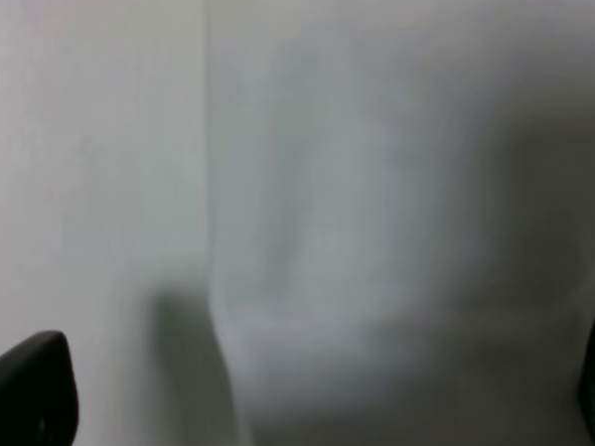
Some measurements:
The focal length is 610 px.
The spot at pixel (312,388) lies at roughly 146 millimetres from the camera.
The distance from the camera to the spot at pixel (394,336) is 144 millimetres.
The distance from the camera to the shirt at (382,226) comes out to 140 millimetres.
